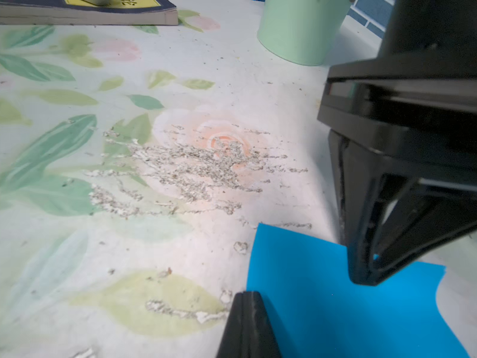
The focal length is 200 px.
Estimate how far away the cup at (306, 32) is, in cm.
25.3
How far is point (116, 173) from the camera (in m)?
0.121
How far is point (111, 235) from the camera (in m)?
0.103
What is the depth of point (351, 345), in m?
0.097
